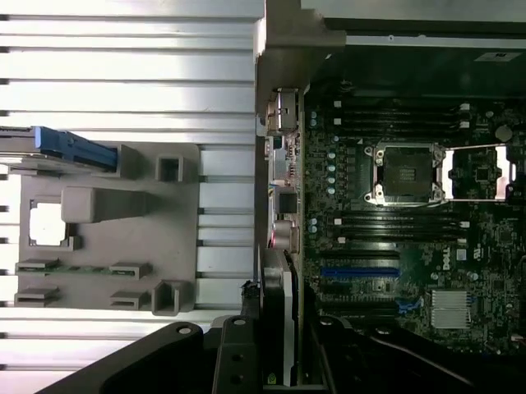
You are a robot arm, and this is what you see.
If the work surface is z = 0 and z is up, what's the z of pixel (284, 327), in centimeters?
27.5
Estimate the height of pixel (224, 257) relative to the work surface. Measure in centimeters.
0.0
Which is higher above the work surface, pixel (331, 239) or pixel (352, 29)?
pixel (352, 29)
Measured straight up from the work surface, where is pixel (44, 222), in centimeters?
2.4
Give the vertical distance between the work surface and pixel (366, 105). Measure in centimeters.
1.8
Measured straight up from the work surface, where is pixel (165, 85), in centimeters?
0.0
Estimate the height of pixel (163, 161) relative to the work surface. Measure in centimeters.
4.1
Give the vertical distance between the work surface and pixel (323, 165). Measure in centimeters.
1.6
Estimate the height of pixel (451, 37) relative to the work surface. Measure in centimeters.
16.1
